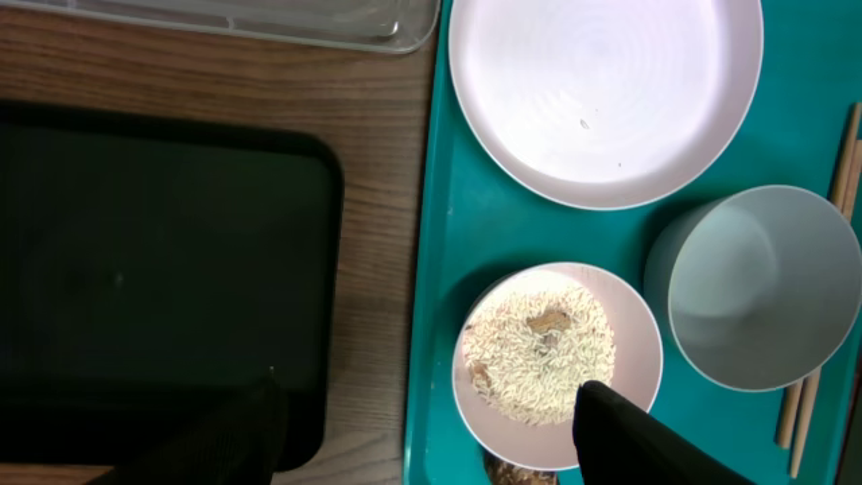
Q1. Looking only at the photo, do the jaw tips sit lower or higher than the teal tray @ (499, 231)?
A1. Lower

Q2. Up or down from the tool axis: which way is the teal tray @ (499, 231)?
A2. Down

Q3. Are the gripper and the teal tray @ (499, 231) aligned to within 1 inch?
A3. No

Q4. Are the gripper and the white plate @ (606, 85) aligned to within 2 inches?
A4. No

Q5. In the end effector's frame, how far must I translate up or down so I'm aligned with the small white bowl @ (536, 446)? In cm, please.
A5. Down by 15.1 centimetres

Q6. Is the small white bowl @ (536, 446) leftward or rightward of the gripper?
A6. Right

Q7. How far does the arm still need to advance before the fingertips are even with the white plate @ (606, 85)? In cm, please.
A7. About 21.3 centimetres

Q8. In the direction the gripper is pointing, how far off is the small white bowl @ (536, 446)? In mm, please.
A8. About 110 millimetres

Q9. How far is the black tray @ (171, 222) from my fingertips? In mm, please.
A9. About 227 millimetres

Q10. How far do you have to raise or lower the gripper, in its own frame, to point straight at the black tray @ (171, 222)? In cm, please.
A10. Down by 2.9 centimetres

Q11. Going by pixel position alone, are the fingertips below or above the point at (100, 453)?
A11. Above

